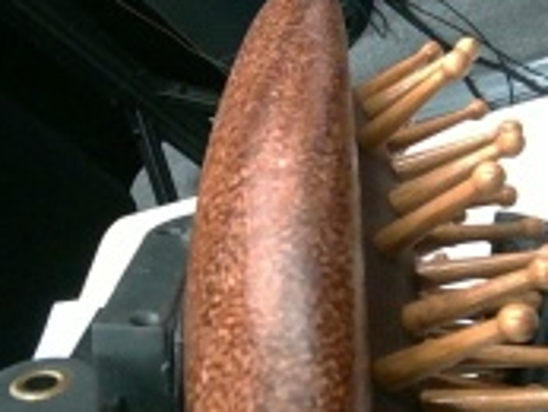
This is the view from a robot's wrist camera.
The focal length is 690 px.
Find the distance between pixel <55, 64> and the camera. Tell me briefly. Maybe 5.1 ft.
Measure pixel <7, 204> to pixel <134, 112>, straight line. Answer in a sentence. They're about 1.1 ft apart.
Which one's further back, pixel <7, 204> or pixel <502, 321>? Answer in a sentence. Pixel <7, 204> sits farther back.
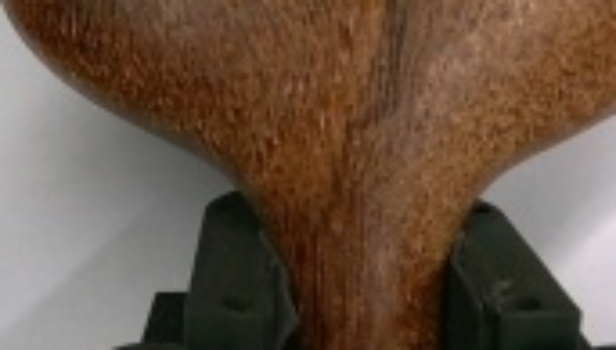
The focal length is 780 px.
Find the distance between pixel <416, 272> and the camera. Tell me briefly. Maybe 0.3 ft.
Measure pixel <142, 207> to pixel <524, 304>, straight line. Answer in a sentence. They're about 0.2 ft apart.
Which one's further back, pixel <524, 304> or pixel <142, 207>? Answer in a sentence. Pixel <142, 207> sits farther back.
